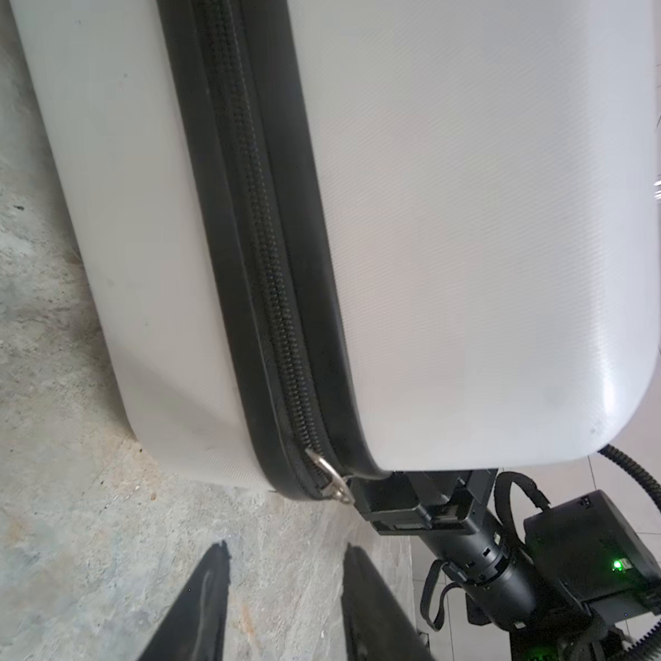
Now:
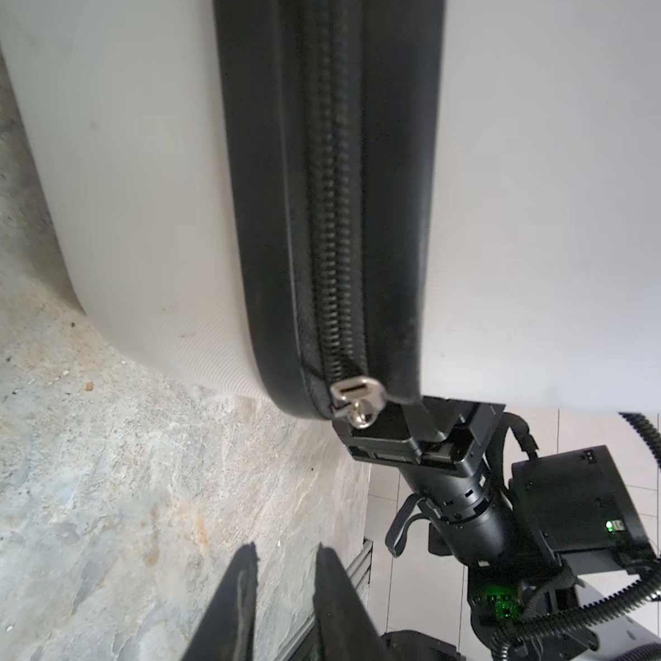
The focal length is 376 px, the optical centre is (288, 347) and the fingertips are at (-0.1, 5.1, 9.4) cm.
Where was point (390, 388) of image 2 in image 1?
[356, 468]
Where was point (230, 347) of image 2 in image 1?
[241, 452]
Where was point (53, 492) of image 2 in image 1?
[131, 585]
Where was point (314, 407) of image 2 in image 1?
[304, 489]
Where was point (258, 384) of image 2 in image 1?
[262, 477]
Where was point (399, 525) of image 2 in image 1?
[430, 594]
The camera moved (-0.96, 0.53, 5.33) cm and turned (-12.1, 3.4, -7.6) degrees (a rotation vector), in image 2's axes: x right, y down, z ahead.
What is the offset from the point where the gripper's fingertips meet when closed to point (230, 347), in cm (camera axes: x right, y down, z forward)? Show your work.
In image 1: (241, 452)
Lens distortion: small, but non-square pixels can throw off triangulation
Depth ≈ 10.1 cm
Right of the camera = (x - centre x) × depth / focal length = (230 - 288) × 10.1 / 376 = -1.6 cm
Down from the camera = (y - centre y) × depth / focal length = (347 - 347) × 10.1 / 376 = 0.0 cm
From the fingertips = (right, down, depth) - fingertips = (-1.6, 0.0, 10.1) - (-0.1, 5.1, 9.4) = (-1.5, -5.1, 0.7) cm
Is that point where the fingertips would close? no
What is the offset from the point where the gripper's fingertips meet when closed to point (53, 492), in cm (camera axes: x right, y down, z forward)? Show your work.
In image 1: (131, 585)
Lens distortion: small
With the camera's turn undone = (131, 585) rotated by (12.1, -3.4, 7.6) degrees = (97, 469)
Parallax in x = 97 - 53 = 44 px
Pixels from centre = 97 - 288 = -191 px
Depth = (focal length × move right - pixels from centre × move ahead) / parallax = (376 × (-0.96) - (-191) × 5.33) / 44 = (-360.96 - (-1018.03)) / 44 = 657.07 / 44 = 14.9 cm
Right of the camera ≈ -9.3 cm
Down from the camera ≈ 5.4 cm
From the fingertips = (right, down, depth) - fingertips = (-9.3, 5.4, 14.9) - (-0.1, 5.1, 9.4) = (-9.2, 0.3, 5.5) cm
Is that point where the fingertips would close? no
